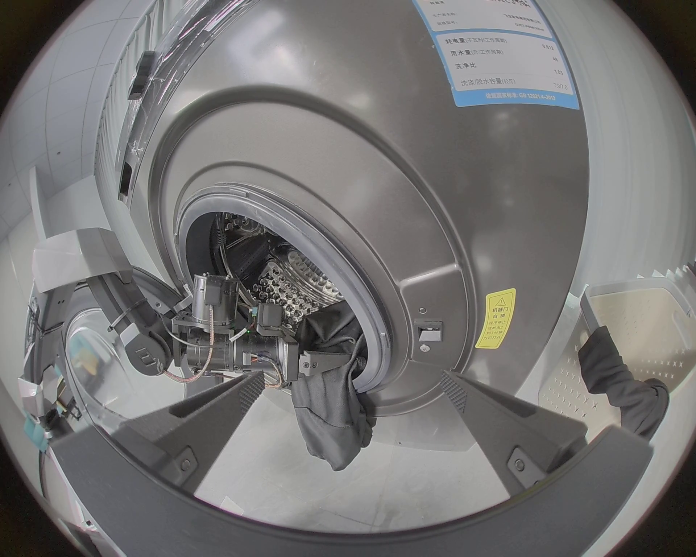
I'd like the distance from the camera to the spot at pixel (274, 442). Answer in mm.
439 mm.
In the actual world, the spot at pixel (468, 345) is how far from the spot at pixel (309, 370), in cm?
18 cm.
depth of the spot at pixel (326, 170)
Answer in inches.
4 in.
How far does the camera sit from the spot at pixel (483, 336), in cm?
11 cm.
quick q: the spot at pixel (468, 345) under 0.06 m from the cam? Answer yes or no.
No.
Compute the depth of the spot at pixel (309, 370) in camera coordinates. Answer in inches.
8 in.
